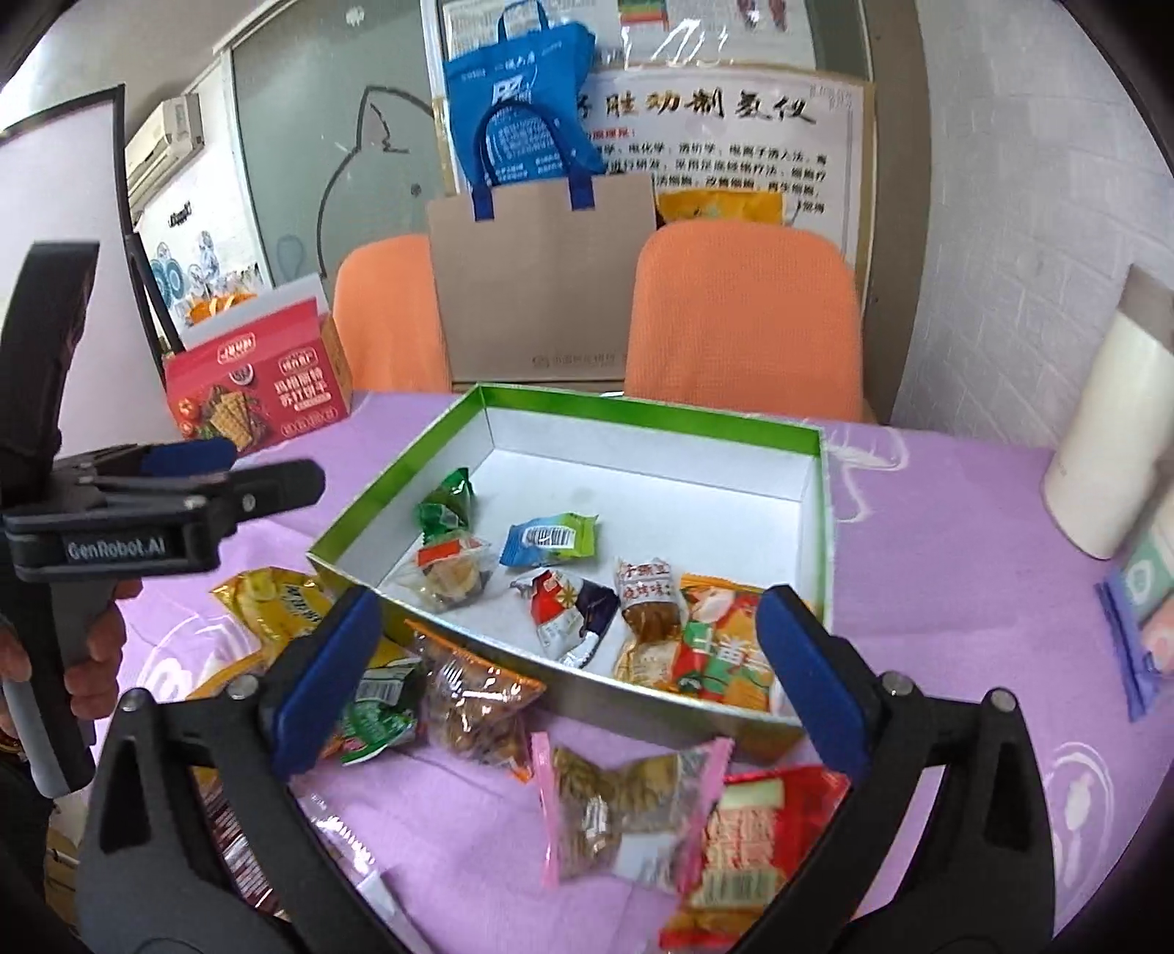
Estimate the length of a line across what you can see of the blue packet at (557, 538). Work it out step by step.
Physical size ≈ 6.2 cm
Edges: (502, 548), (596, 532)
Apparent size = sqrt((596 - 502)^2 + (548 - 532)^2) = 95 px
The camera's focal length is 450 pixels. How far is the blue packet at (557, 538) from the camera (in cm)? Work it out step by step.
Depth = focal length * physical size / apparent size = 450 * 6.2 / 95 = 29.4 cm
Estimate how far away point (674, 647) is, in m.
0.229
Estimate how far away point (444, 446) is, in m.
0.344
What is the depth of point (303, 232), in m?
1.127
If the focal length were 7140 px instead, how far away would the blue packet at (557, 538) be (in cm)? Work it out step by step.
Depth = focal length * physical size / apparent size = 7140 * 6.2 / 95 = 466.0 cm
